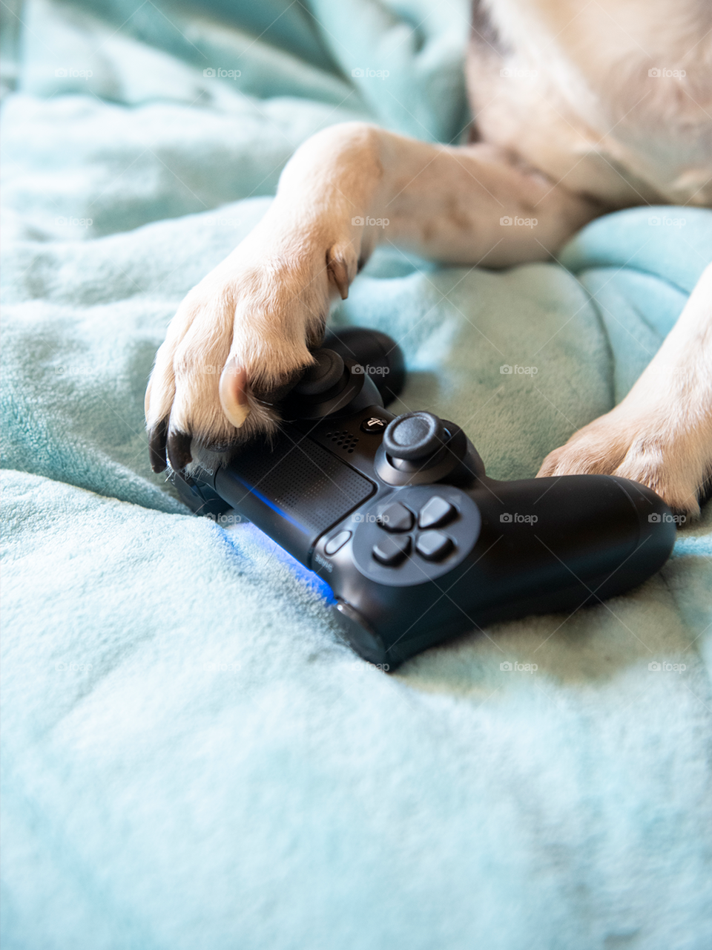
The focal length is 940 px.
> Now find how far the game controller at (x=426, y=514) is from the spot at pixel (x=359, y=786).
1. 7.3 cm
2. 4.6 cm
1
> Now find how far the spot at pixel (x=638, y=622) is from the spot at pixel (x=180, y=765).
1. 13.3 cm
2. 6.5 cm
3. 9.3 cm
1
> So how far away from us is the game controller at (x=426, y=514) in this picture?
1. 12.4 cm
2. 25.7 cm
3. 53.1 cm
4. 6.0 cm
2
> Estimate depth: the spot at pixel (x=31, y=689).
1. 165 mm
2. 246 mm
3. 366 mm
2
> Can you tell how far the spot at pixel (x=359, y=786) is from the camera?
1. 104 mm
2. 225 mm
2
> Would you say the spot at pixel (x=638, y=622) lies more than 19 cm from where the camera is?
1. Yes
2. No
1
